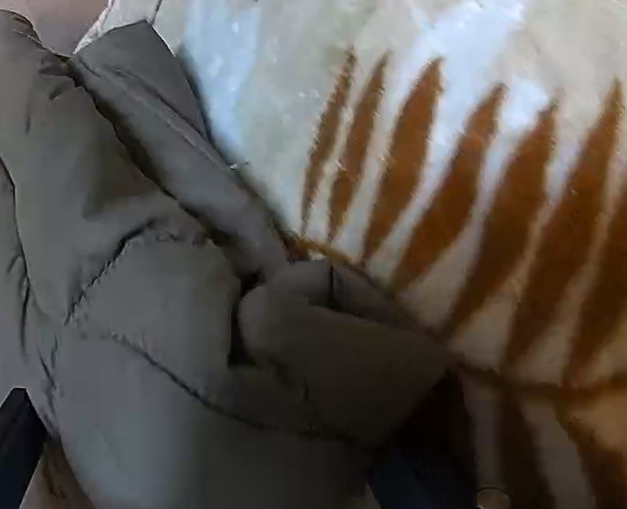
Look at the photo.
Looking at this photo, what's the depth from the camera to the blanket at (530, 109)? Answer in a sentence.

Measured from the camera, the blanket at (530, 109) is 10.1cm away.

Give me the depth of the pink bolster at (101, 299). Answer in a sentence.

I can't see the pink bolster here.

